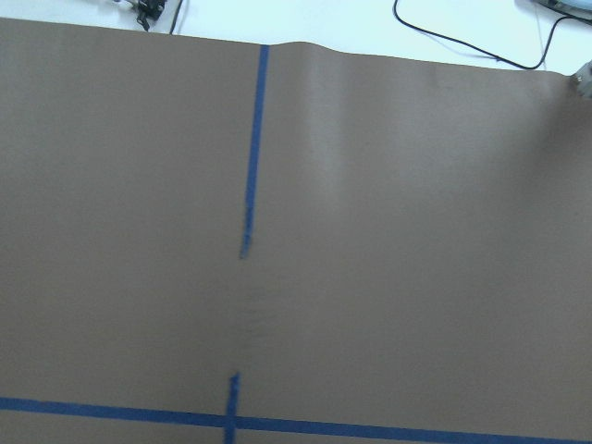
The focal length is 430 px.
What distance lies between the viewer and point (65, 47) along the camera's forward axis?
485mm

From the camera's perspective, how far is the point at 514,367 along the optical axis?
1.311ft

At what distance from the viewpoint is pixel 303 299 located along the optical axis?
0.410m

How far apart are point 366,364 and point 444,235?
0.152 meters

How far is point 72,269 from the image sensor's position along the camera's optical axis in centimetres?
40.8

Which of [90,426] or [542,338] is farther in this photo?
[542,338]

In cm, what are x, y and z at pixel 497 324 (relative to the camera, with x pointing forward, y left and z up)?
(41.1, -19.2, -9.5)

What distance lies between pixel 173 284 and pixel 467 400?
11.45 inches

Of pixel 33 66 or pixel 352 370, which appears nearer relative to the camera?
pixel 352 370

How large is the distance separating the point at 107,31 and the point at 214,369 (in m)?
0.394

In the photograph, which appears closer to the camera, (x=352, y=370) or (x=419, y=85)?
(x=352, y=370)

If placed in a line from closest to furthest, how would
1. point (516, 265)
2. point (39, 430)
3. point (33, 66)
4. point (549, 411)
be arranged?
point (39, 430) < point (549, 411) < point (516, 265) < point (33, 66)

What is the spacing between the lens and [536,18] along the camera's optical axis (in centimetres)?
64.4

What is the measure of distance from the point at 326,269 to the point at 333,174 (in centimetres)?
10.2

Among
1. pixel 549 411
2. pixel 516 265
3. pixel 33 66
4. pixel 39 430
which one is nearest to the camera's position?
pixel 39 430

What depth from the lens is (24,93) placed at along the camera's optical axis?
0.463m

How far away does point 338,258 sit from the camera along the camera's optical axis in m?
0.424

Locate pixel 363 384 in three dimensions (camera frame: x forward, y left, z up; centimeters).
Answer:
(38.9, -6.0, -14.4)

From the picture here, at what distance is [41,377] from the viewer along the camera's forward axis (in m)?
0.377

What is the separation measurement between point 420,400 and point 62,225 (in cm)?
37.7

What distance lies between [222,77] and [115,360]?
1.026 feet

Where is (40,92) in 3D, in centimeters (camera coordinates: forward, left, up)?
(46.5, 27.8, 14.4)

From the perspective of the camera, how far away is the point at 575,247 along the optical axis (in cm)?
43.9
